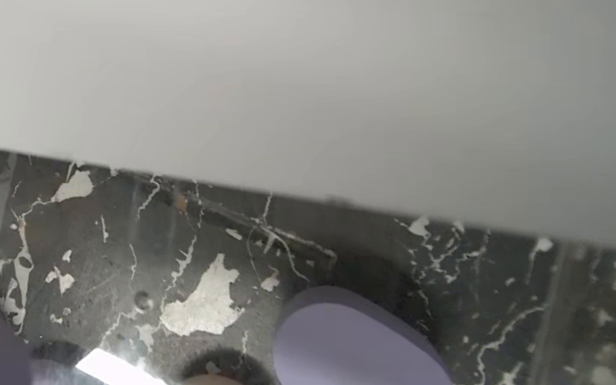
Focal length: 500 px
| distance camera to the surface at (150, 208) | 208 millimeters |
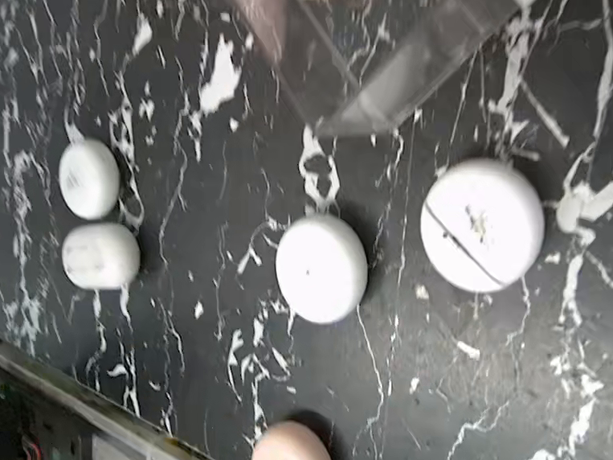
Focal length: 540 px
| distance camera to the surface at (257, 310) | 318 millimeters |
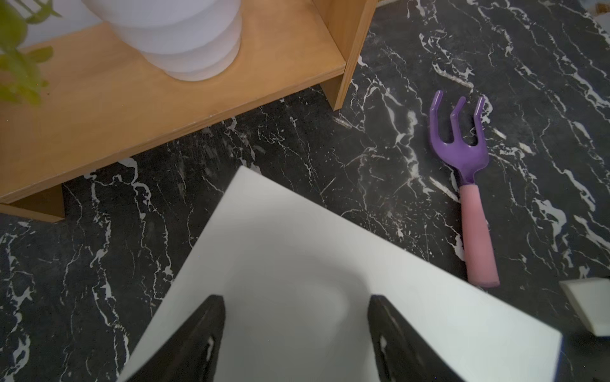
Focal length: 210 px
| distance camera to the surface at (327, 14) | 193 millimeters |
